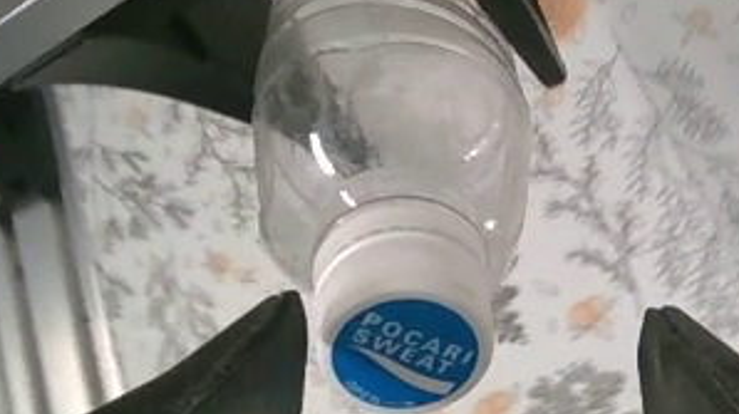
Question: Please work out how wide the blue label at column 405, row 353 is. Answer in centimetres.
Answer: It measures about 2.4 cm.

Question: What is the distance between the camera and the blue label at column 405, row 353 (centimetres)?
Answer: It's 16.1 cm away.

